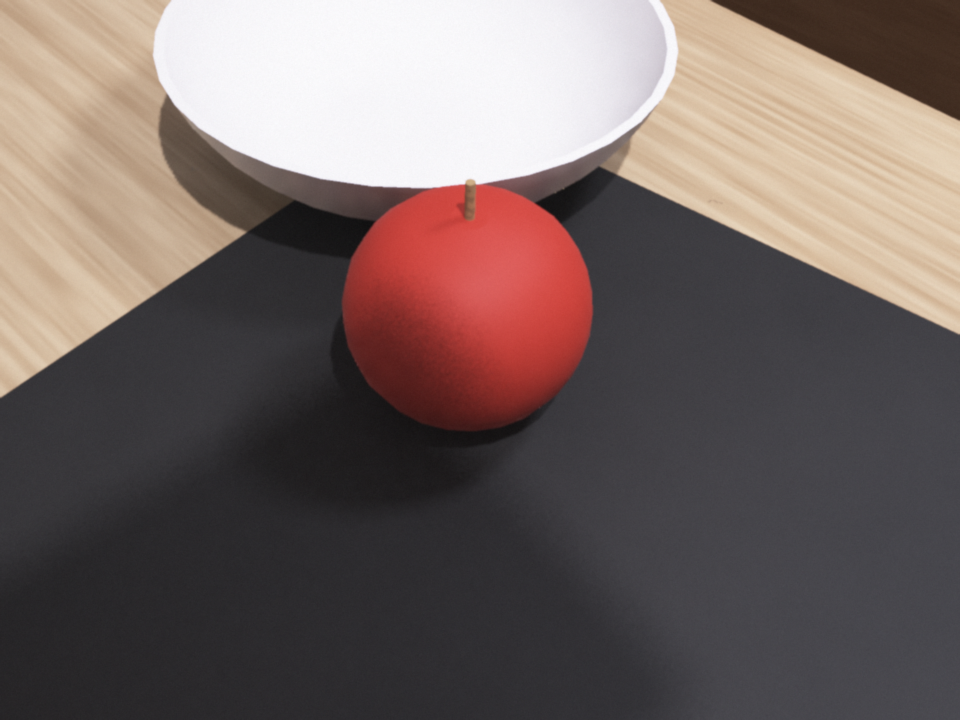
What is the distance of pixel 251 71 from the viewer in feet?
1.257

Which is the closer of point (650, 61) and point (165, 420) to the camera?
point (165, 420)

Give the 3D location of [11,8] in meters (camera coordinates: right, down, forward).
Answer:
(-0.178, -0.134, 0.439)

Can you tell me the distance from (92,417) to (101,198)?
92 mm

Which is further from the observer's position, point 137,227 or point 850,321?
point 137,227

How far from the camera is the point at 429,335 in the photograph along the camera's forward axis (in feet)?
0.849

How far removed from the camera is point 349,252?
1.130 feet

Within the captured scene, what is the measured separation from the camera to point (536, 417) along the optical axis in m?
0.300

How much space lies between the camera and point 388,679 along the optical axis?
247mm

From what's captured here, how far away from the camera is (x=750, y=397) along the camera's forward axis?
1.008 ft

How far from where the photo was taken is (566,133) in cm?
37.6

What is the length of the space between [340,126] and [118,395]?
0.419ft

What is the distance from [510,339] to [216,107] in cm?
15.2

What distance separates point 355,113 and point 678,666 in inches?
8.66

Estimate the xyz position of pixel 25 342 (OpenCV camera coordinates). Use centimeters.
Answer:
(-12.4, -0.5, 31.5)

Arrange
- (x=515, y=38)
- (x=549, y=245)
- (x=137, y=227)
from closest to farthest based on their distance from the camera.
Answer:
(x=549, y=245) → (x=137, y=227) → (x=515, y=38)

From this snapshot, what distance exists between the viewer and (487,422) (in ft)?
0.903
